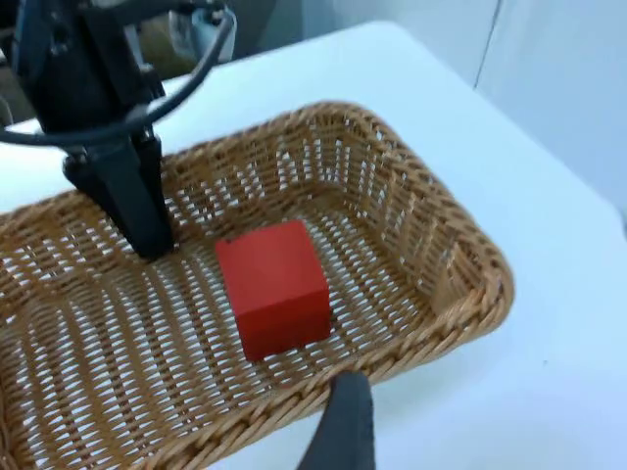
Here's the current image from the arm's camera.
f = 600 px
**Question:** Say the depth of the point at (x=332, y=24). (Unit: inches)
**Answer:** Close to 45.3 in.

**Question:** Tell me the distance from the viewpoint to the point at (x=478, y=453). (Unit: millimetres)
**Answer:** Looks like 527 mm.

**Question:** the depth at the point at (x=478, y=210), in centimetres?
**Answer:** Depth: 71.3 cm.

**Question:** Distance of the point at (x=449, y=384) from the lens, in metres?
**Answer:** I'd estimate 0.566 m.

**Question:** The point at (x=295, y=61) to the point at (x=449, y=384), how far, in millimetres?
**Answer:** Straight line: 538 mm.

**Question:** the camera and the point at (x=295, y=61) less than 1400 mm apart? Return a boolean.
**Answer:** true

